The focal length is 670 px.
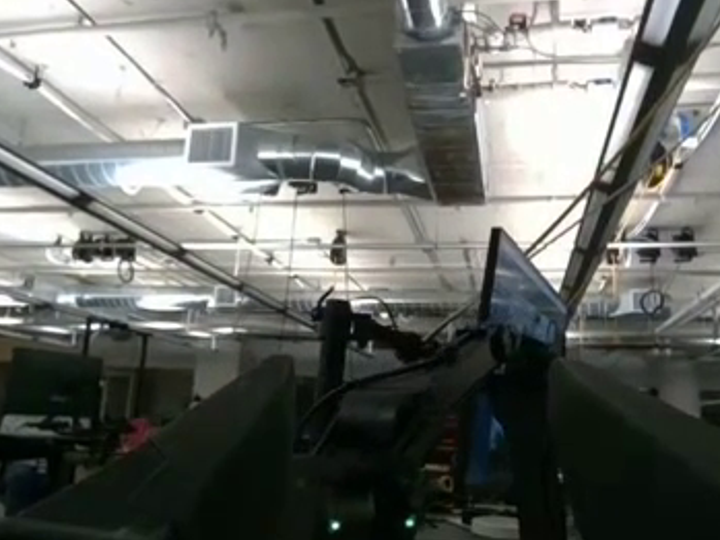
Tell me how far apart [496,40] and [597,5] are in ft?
1.316

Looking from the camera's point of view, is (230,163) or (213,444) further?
(230,163)

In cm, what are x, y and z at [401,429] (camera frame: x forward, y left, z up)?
(43.8, -2.7, -10.5)

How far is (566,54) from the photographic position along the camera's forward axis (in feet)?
9.016

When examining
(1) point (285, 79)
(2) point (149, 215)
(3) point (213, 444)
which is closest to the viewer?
(3) point (213, 444)

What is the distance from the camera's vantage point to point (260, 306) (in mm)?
5136

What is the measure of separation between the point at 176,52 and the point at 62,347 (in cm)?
282.0

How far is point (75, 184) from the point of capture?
369.2 centimetres

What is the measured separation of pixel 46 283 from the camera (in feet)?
16.477

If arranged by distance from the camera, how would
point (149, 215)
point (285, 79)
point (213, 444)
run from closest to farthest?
point (213, 444)
point (285, 79)
point (149, 215)

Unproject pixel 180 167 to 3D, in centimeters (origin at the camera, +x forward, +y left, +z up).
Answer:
(347.7, 93.5, 53.2)

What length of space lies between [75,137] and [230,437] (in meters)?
4.146

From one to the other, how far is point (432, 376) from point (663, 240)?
4461 mm

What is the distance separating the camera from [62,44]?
10.034 ft

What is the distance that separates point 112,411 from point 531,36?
3.761 metres

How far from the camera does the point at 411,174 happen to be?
346.3cm

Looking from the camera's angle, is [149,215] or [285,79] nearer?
[285,79]

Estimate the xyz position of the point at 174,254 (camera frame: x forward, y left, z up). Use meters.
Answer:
(4.866, 1.352, 0.113)

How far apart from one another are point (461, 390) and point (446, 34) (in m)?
2.119

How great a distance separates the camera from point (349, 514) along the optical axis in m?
0.425

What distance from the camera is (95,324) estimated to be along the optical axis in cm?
495.4

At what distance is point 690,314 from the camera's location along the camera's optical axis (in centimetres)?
460.9

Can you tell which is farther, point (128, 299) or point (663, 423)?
point (128, 299)
